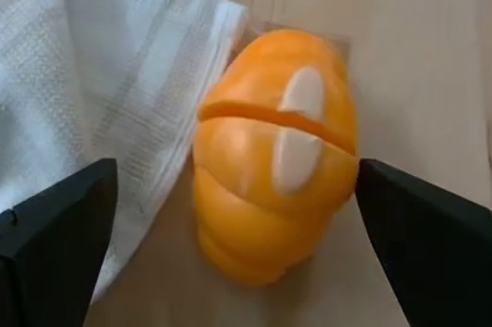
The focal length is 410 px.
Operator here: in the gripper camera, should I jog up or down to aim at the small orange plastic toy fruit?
Up.
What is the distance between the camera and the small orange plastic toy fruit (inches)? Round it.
4 in.
